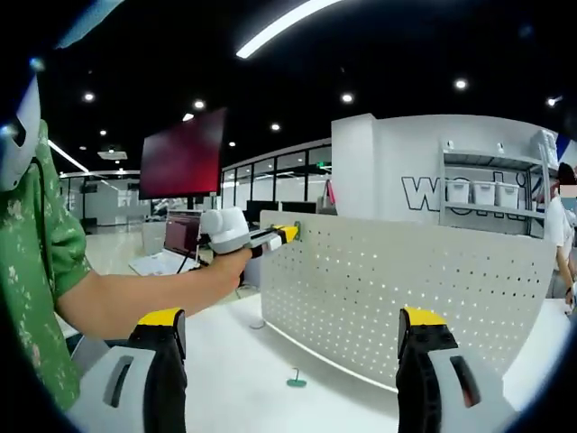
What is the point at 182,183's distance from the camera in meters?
0.681

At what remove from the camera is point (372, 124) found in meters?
2.332

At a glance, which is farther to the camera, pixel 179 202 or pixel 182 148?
pixel 179 202

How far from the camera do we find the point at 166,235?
89.0cm

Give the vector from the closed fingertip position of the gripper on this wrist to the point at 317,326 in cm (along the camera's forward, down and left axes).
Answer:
(28.4, 19.4, -5.2)

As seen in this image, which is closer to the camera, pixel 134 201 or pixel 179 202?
pixel 179 202

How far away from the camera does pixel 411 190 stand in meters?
2.229

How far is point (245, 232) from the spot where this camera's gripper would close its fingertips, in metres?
0.208

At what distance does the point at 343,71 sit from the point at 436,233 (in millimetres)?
2795

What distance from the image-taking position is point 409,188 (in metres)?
2.245

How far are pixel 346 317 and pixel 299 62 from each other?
2809 mm

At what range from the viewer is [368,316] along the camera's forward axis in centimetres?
31.9

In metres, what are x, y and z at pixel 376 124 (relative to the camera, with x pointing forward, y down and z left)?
(2.410, -1.491, -1.287)

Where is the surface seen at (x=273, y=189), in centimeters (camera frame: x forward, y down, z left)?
(485.4, -85.7, 46.1)

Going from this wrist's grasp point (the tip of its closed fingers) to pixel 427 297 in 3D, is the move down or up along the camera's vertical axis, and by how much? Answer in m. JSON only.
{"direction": "down", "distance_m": 0.067}

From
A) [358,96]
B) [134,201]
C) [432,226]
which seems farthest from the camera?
[134,201]

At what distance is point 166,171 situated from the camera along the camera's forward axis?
0.711m

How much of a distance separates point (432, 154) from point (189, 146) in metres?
2.732

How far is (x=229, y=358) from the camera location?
1.256ft

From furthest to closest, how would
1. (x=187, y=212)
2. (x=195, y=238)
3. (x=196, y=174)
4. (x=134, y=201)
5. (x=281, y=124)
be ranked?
(x=134, y=201) > (x=281, y=124) > (x=187, y=212) > (x=195, y=238) > (x=196, y=174)

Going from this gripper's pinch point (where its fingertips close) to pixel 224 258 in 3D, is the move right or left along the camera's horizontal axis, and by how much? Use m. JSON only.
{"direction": "left", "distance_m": 0.121}

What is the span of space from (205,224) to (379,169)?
2.725m

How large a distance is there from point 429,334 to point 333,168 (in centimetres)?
296.5

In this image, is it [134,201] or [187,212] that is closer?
[187,212]

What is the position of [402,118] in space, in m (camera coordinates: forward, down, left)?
(2.178, -1.563, -1.658)

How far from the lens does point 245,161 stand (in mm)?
5458

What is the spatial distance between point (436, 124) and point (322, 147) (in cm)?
244.7
